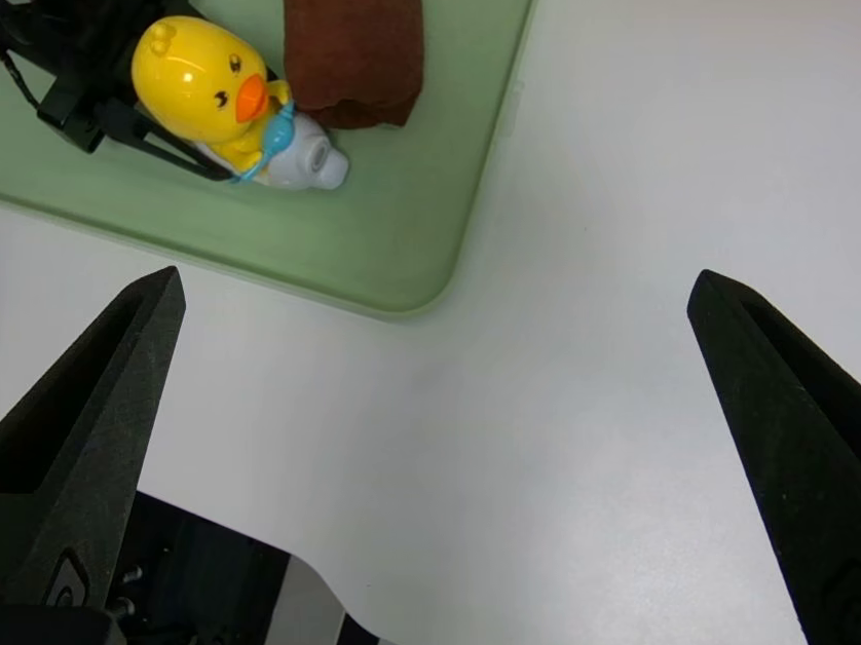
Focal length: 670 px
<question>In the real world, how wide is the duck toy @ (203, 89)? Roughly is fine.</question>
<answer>About 2in across.</answer>
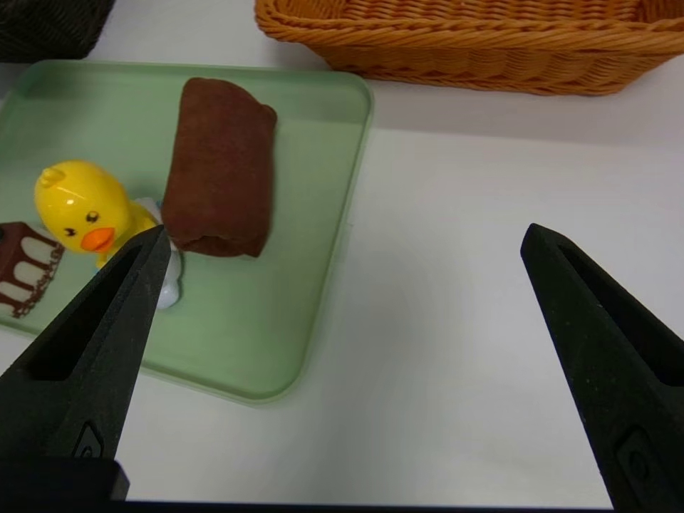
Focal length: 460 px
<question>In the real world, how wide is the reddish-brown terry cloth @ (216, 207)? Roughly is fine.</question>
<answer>About 3in across.</answer>
